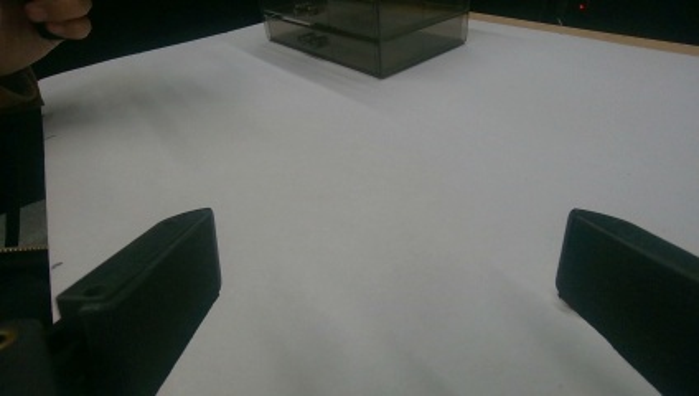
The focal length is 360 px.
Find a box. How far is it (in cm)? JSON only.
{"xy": [376, 37], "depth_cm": 32.7}
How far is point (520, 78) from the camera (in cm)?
32.5
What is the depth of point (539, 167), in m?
0.219
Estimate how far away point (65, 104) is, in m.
0.375
